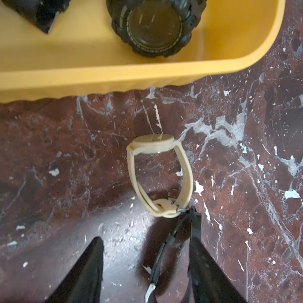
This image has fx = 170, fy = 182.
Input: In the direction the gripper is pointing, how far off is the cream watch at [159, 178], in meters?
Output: 0.064 m
